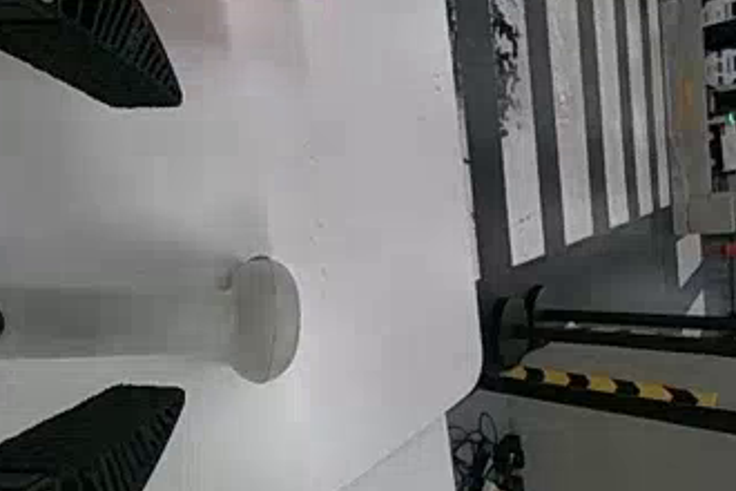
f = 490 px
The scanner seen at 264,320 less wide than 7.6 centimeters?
yes
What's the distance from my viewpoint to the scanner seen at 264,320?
It's about 23.1 centimeters away.
